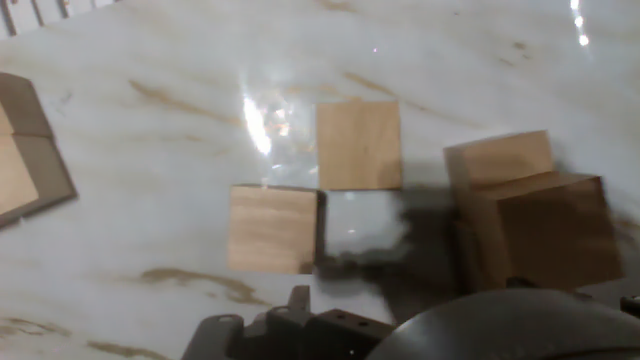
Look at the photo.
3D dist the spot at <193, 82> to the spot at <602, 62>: 12.9 inches.
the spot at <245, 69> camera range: 14.3 inches.
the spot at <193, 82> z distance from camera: 14.4 inches.
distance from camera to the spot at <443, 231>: 14.5 inches.
